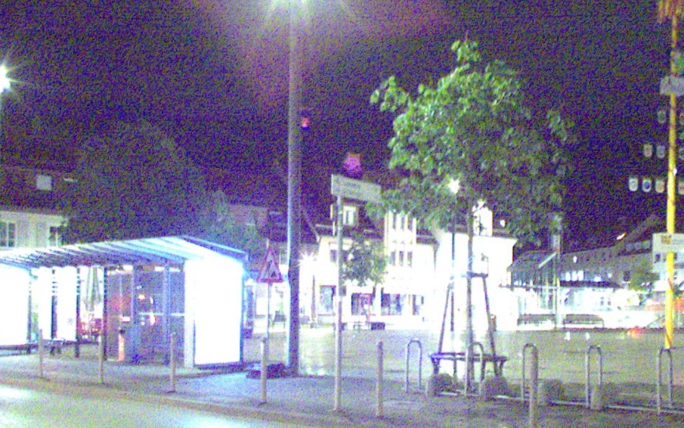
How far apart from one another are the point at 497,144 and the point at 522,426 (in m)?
5.74

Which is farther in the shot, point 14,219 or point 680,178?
point 14,219

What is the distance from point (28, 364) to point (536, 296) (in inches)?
1382

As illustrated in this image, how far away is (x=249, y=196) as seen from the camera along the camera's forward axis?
172 ft

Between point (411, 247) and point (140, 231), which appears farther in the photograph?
point (411, 247)

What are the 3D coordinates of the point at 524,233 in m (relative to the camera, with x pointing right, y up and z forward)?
(3.15, -0.35, 13.31)

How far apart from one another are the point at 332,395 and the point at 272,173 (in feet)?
156

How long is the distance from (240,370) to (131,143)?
2117 cm

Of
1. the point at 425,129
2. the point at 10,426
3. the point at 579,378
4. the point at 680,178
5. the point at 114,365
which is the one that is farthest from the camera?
the point at 680,178

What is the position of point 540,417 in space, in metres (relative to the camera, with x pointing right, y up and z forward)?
(2.39, -2.37, 8.97)

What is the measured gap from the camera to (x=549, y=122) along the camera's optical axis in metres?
12.3

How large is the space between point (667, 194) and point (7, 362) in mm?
19519

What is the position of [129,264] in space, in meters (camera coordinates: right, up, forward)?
(-4.97, -1.13, 17.37)

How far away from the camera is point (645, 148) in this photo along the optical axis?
2359cm

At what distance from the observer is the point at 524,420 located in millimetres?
8941

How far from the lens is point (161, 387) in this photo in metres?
12.4

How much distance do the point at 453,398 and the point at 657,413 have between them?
282 centimetres

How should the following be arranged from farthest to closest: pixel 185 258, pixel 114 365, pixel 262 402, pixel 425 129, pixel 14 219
pixel 14 219
pixel 114 365
pixel 185 258
pixel 425 129
pixel 262 402

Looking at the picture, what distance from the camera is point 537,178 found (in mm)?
11547

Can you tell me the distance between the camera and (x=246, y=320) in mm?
15320

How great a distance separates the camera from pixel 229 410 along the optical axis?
32.4 ft

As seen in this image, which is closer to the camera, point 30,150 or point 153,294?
point 153,294

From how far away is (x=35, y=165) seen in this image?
41538 millimetres
